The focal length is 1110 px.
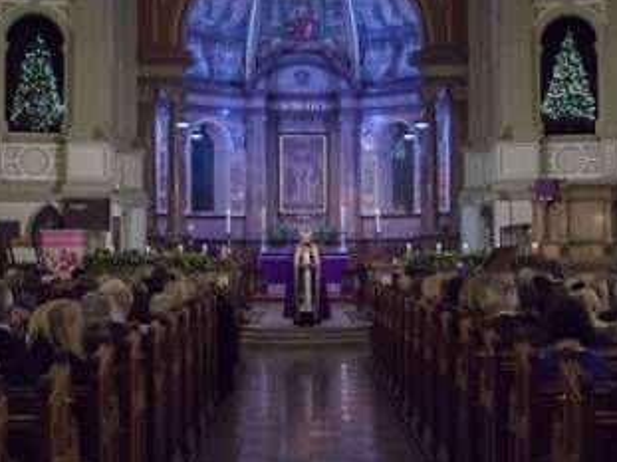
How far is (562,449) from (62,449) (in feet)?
6.76

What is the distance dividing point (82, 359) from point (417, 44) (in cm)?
2286

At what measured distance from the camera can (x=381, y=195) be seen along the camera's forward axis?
2830cm

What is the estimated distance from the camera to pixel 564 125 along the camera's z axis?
2024 cm

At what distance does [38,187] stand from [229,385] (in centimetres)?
856

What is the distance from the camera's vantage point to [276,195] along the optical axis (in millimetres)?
28445

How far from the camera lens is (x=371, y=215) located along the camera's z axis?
2829cm

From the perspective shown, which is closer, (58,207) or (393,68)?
(58,207)

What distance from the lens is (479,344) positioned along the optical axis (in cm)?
689

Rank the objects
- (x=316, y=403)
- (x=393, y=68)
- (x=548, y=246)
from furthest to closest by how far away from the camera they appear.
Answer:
(x=393, y=68) → (x=548, y=246) → (x=316, y=403)

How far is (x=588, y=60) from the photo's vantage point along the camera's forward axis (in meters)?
20.3

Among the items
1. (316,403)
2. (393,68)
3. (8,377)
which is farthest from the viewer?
(393,68)

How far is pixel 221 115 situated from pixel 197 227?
9.51 ft

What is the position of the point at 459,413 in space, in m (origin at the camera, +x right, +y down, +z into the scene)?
(1.05, 1.27, 7.77)

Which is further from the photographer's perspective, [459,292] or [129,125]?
[129,125]

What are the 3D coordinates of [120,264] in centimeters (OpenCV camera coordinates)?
(-254, 45, 1507)

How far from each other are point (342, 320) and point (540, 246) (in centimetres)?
552

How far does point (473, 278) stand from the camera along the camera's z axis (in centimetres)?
883

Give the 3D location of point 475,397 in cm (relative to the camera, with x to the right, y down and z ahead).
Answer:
(105, 105, 700)

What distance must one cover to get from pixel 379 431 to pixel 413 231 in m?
17.7

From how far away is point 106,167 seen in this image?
19.9 meters

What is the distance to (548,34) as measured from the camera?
20398 millimetres

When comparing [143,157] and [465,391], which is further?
[143,157]
